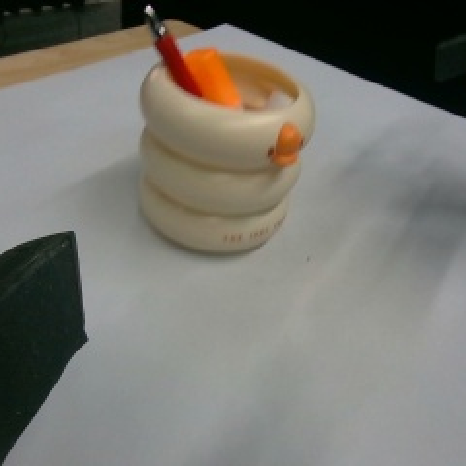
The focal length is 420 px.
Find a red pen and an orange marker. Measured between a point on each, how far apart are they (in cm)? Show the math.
Red pen: at (164, 39), depth ≈ 22.6 cm
Orange marker: at (204, 61), depth ≈ 24.2 cm
Gap in the image plane ≈ 2.1 cm
Depth gap = 24.2 - 22.6 = 1.6 cm
Distance = sqrt(gap in the image plane^2 + depth gap^2) = sqrt(2.1^2 + 1.6^2) = 2.6 cm
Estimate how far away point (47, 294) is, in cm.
7.5
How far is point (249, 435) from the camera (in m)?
0.194
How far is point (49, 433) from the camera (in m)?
0.179
